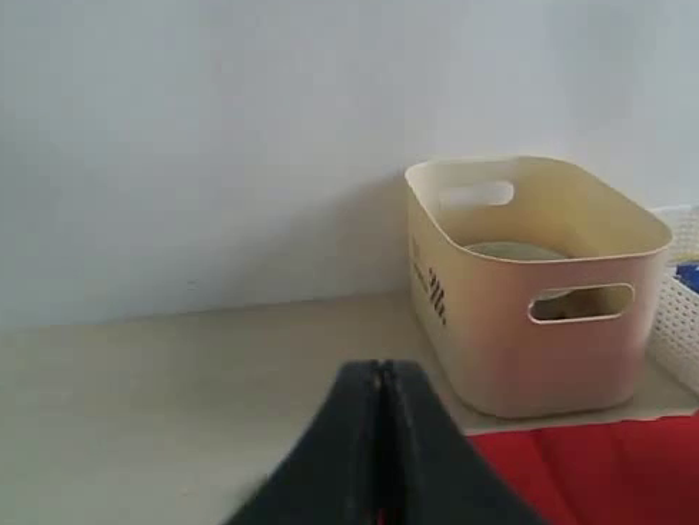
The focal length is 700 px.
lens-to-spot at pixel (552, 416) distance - 21 inches
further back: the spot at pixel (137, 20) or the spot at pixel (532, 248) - the spot at pixel (532, 248)
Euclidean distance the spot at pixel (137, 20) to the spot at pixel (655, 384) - 20 inches
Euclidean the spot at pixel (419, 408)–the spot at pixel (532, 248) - 25 inches
